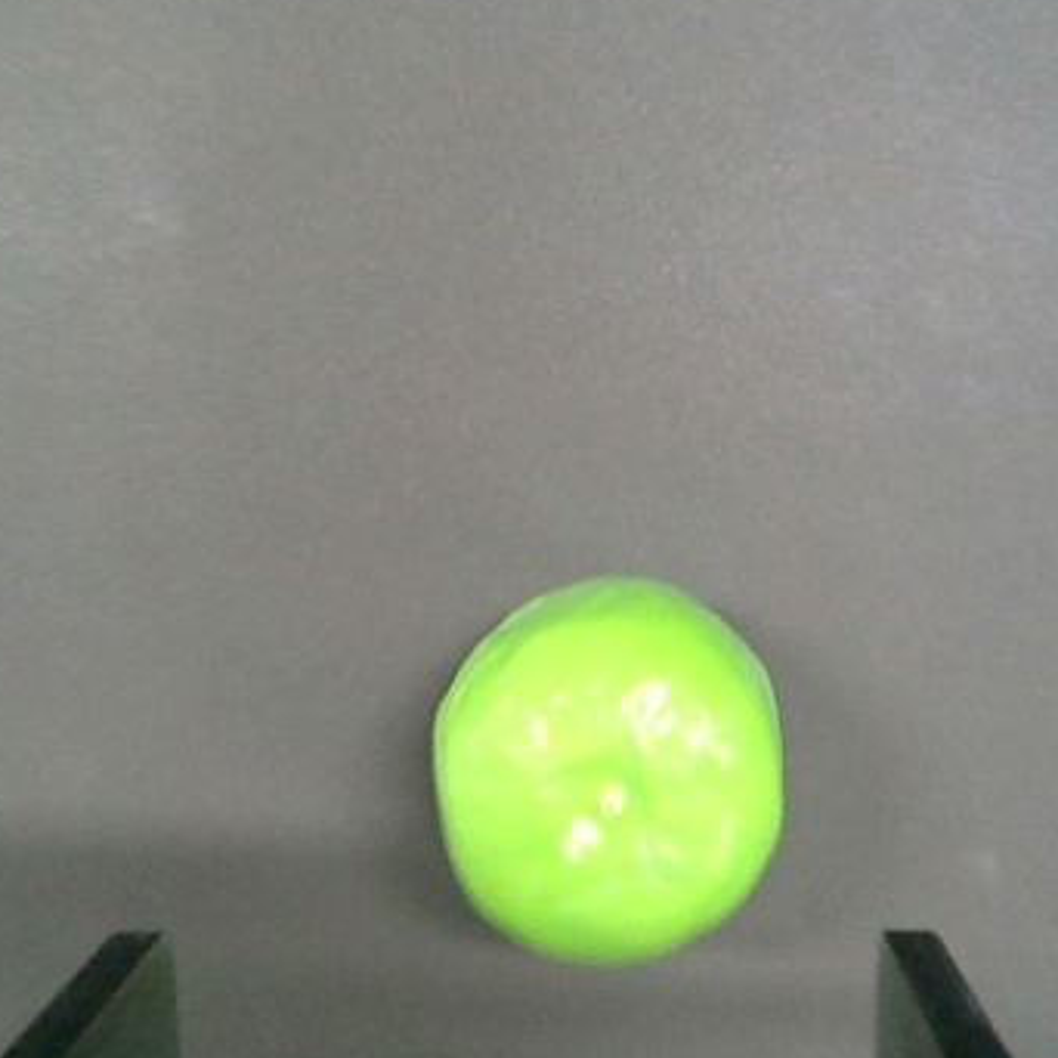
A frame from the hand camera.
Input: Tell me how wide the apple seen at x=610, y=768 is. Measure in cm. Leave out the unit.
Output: 6.9
